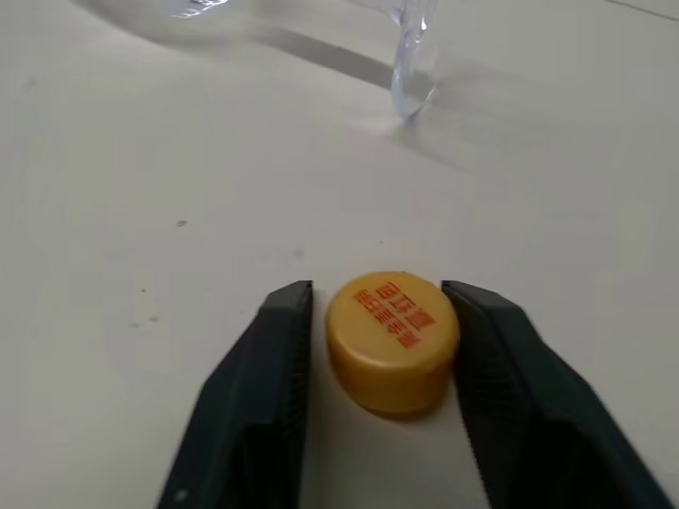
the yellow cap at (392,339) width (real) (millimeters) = 27
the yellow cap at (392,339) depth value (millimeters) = 87
